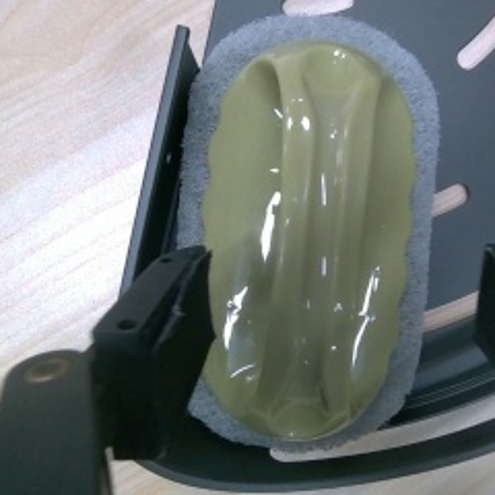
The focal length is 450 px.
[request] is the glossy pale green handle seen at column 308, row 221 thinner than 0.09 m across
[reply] Yes
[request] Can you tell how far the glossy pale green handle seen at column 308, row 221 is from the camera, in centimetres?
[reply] Depth: 10.2 cm.
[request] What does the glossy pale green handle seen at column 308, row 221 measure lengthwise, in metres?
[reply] Roughly 0.103 m at its longest.
